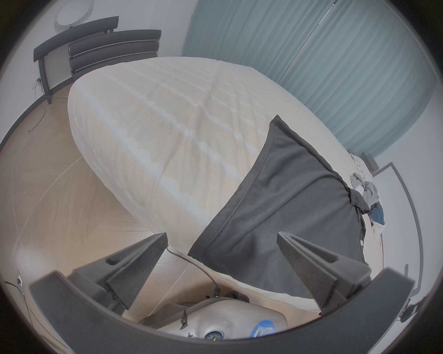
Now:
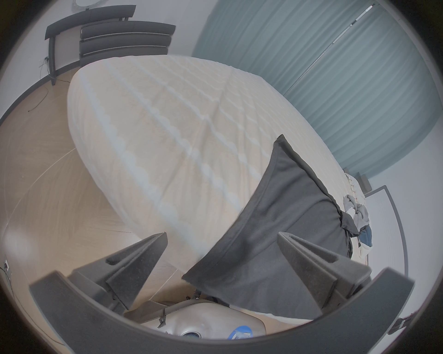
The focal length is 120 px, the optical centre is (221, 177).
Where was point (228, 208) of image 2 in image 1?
[228, 179]
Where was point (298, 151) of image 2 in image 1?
[296, 130]
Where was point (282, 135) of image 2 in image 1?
[277, 116]
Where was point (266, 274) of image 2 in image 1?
[275, 245]
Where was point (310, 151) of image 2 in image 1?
[309, 131]
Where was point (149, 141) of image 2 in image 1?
[148, 127]
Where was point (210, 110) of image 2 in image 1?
[203, 99]
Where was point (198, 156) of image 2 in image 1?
[195, 136]
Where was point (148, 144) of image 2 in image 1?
[148, 130]
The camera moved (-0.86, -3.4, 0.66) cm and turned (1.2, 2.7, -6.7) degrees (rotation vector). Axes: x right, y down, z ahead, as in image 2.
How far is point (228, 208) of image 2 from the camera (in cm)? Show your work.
Match in image 1: (228, 179)
Lens distortion: small
With the camera's turn undone = (228, 179) rotated by (-1.2, -2.7, 6.7) degrees = (222, 182)
Shift in y = 182 - 208 = -26 px
Pixels from centre = 182 - 177 = 5 px
Depth = (focal length * move down - pixels from centre * move ahead) / shift = (120 * (-3.4) - 5 * 0.66) / (-26) = (-408 - 3.3) / (-26) = -411.3 / (-26) = 15.8 cm
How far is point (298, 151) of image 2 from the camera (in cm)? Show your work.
Match in image 1: (296, 130)
Lens distortion: too large to triangulate
Depth by eye: about 37.7 cm
